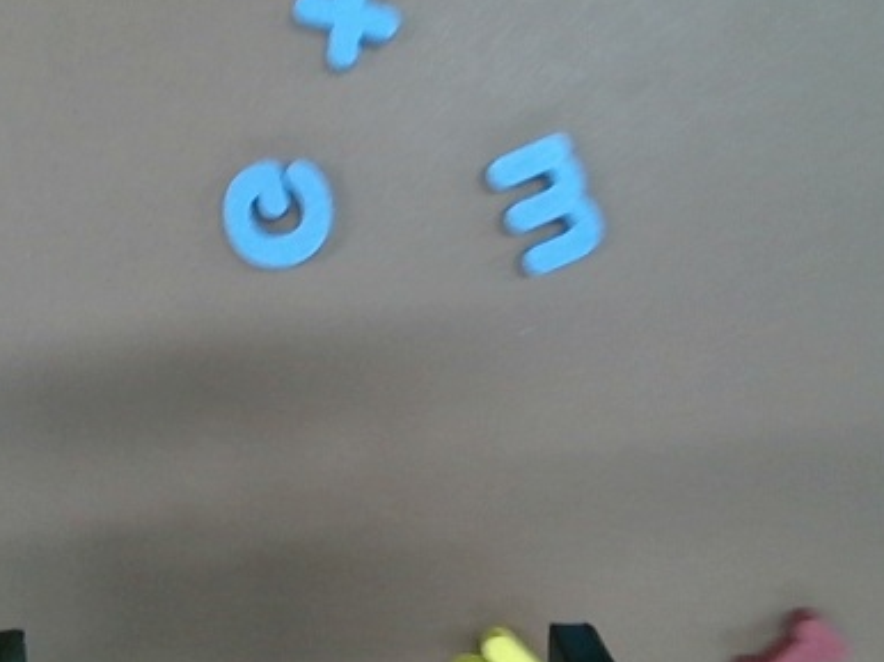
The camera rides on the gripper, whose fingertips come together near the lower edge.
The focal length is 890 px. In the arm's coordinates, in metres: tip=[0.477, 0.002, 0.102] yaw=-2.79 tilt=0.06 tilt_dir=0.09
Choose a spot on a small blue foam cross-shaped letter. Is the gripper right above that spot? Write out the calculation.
Small blue foam cross-shaped letter: pixel (337, 10)
Going straight down, the gripper lands at: (329, 478)
Offset right in the picture ≈ 0.005 m
Offset up in the picture ≈ 0.139 m
Picture right, in the arm's axes = (cos(yaw), sin(yaw)) = (cos(-2.79), sin(-2.79)) = (-0.939, -0.344)
Picture up, in the arm's axes = (-sin(yaw), cos(yaw)) = (0.344, -0.939)
Move = offset right × picture right + offset up × picture up = 0.005 × (-0.939, -0.344) + 0.139 × (0.344, -0.939) = (0.043, -0.132) m
Target = tip + move = (0.477, 0.002) + (0.043, -0.132) = (0.520, -0.130) m
Distance to move = √(0.043² + (-0.132)²) = 0.139 m
Lined up (within 0.02 m)? 0.139 ≥ 0.02, so no
